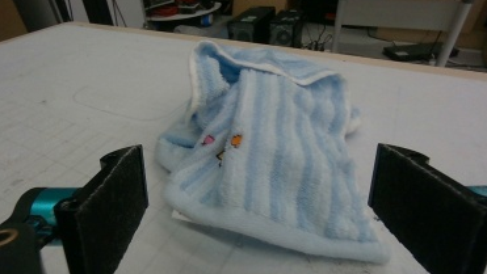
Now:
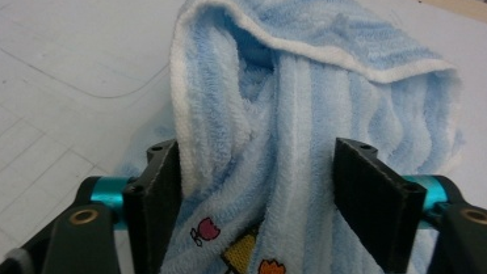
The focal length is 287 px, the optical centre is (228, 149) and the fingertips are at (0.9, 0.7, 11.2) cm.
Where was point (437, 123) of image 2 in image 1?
[339, 102]
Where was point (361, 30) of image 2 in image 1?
[289, 64]
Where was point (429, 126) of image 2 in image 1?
[334, 103]
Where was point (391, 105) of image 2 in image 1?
[310, 94]
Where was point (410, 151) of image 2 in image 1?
[322, 113]
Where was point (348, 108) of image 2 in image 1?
[276, 86]
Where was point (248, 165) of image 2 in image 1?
[226, 108]
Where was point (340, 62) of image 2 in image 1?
[272, 70]
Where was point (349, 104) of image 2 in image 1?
[277, 85]
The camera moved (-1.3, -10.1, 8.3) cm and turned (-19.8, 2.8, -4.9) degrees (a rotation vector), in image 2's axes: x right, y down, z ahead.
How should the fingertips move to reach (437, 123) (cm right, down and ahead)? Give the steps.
Same point in image 1: (339, 102)
Lens distortion: small
Corrected for the turn = (339, 102) rotated by (19.8, -2.8, 4.9) degrees = (344, 2)
Shift in y = 2 - 123 = -121 px
Pixels from centre = 2 - 149 = -147 px
Depth = (focal length * move down - pixels from centre * move ahead) / shift = (287 * (-10.1) - (-147) * 8.3) / (-121) = (-2898.7 - (-1220.1)) / (-121) = -1678.6 / (-121) = 13.9 cm
Right of the camera ~ 10.3 cm
Down from the camera ~ -1.2 cm
Offset = (right, down, depth) - fingertips = (10.3, -1.2, 13.9) - (0.9, 0.7, 11.2) = (9.4, -1.9, 2.7) cm
Is that point where the fingertips would close? no
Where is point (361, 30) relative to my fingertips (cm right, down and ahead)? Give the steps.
Same point in image 1: (289, 64)
Lens distortion: small
Corrected for the turn = (289, 64) rotated by (19.8, -2.8, 4.9) degrees = (297, -53)
Shift in y = -53 - 30 = -83 px
Pixels from centre = -53 - 149 = -202 px
Depth = (focal length * move down - pixels from centre * move ahead) / shift = (287 * (-10.1) - (-202) * 8.3) / (-83) = (-2898.7 - (-1676.6)) / (-83) = -1222.1 / (-83) = 14.7 cm
Right of the camera = (x - centre x) * depth / focal length = (361 - 228) * 14.7 / 287 = 6.8 cm
Down from the camera = (y - centre y) * depth / focal length = (30 - 149) * 14.7 / 287 = -6.1 cm
Offset = (right, down, depth) - fingertips = (6.8, -6.1, 14.7) - (0.9, 0.7, 11.2) = (5.9, -6.8, 3.5) cm
Is that point where the fingertips would close? no
